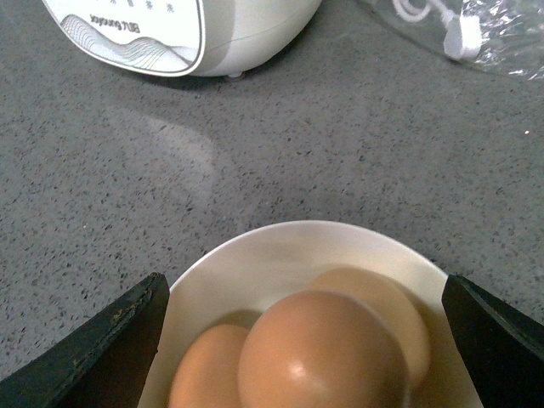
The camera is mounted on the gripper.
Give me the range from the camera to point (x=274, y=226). roughly 5.2 inches
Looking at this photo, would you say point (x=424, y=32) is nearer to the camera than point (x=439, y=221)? no
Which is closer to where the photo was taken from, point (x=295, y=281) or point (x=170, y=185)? point (x=295, y=281)
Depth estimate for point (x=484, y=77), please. roughly 10.7 inches
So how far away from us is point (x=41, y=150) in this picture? roughly 9.5 inches
